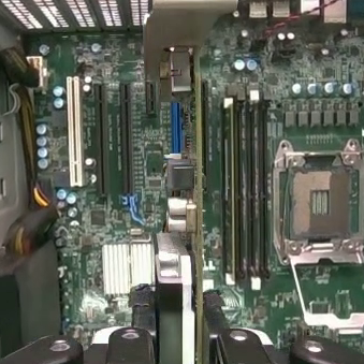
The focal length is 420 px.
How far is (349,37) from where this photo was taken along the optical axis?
1.148 feet

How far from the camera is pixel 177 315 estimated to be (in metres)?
0.13

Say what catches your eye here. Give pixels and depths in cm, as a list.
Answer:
- gpu (175, 285): 13.3 cm
- open CPU socket (322, 198): 35.6 cm

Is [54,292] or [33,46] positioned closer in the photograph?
[54,292]

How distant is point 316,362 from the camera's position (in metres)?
0.10

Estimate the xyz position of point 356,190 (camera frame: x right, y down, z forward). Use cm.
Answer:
(14.3, 0.7, 35.9)

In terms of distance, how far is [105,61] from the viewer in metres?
0.34

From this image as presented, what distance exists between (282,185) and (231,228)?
5.5 cm

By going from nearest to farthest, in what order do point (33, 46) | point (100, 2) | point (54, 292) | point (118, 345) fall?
point (118, 345) < point (100, 2) < point (54, 292) < point (33, 46)

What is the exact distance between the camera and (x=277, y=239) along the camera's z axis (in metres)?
0.35

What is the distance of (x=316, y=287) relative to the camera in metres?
0.36

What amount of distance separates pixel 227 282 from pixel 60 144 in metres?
0.17

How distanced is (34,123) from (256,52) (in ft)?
0.62

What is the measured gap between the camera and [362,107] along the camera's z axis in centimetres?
35.5

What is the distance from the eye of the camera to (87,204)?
0.34 meters

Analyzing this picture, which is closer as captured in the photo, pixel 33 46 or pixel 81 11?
pixel 81 11

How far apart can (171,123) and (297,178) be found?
0.368 feet

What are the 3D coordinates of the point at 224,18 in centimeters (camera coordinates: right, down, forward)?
(3.3, -13.1, 34.1)
